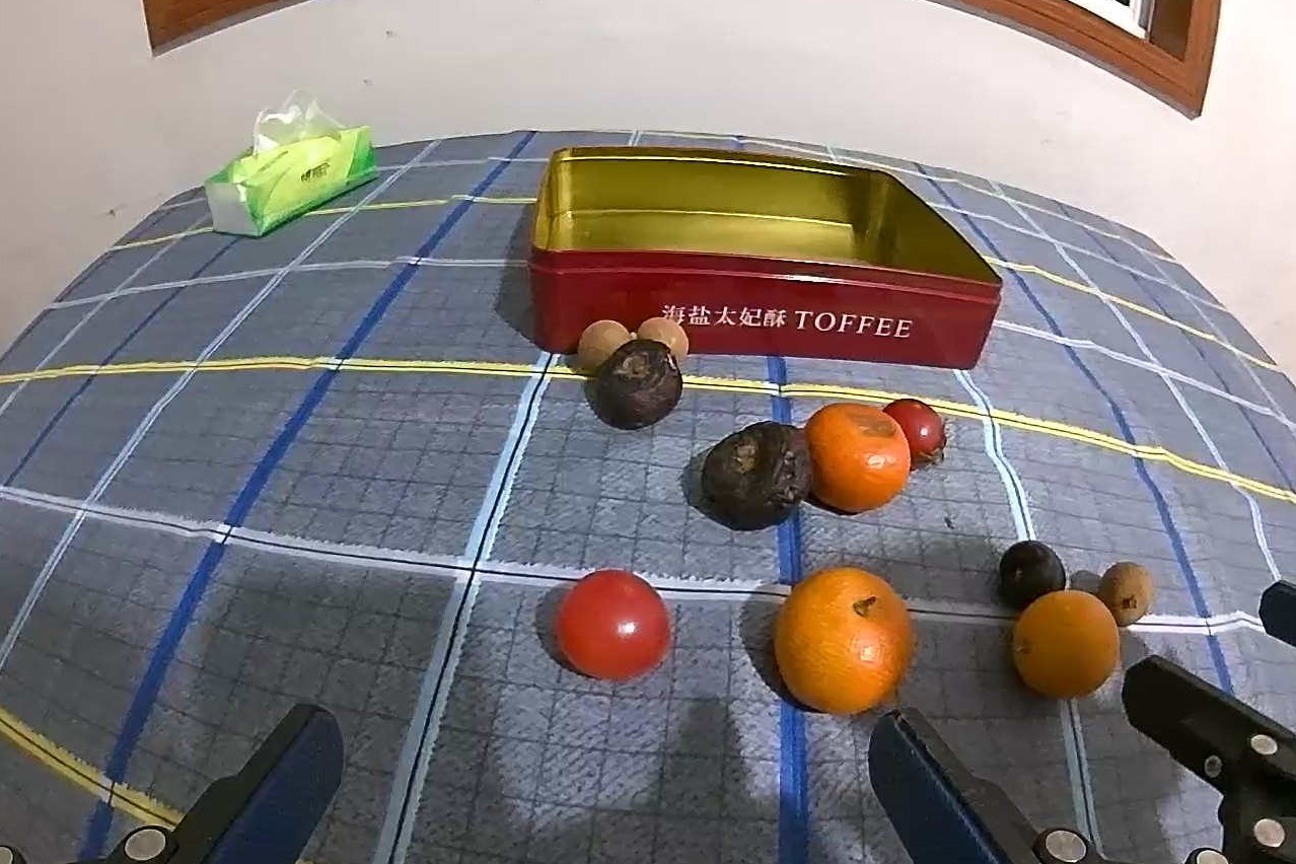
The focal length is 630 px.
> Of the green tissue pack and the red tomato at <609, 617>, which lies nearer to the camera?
the red tomato
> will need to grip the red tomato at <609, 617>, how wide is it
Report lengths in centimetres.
3.1 cm
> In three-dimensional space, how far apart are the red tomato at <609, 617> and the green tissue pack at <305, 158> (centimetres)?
47.5 cm
